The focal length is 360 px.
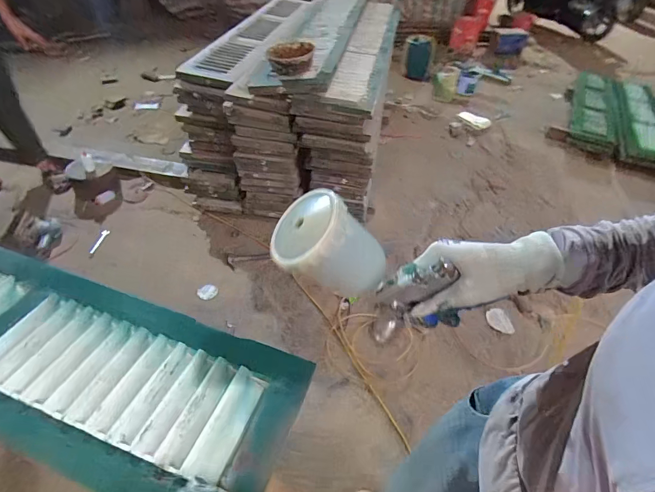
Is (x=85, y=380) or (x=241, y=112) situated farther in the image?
(x=241, y=112)

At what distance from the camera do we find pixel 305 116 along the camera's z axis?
59.57 inches

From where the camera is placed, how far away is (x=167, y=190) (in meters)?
2.278

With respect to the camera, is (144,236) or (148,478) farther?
(144,236)

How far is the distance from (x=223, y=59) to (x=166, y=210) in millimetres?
934

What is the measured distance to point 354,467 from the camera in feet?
3.844

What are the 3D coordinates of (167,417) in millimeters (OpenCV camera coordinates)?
(-247, 264, 562)

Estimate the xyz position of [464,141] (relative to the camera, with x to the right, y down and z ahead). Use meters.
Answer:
(1.021, -0.778, 2.703)

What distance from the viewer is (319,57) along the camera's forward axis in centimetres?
174.2

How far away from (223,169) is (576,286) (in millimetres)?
1744

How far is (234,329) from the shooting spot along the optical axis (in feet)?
5.059

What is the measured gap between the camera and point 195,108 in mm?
1771

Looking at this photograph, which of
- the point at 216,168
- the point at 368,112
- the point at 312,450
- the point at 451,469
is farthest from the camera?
the point at 216,168

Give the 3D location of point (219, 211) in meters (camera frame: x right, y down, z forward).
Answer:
(-0.611, -0.196, 2.048)

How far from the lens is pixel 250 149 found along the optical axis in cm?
170.5

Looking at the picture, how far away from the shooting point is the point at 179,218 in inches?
85.25

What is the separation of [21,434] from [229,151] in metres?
1.412

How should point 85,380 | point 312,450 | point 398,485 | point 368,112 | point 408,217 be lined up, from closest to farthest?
point 85,380, point 398,485, point 312,450, point 368,112, point 408,217

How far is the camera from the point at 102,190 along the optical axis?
215.9cm

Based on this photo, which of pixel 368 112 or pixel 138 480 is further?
pixel 368 112

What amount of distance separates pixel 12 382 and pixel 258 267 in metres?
1.195

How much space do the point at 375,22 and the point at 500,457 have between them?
90.81 inches

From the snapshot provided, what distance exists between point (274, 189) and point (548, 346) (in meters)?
1.418
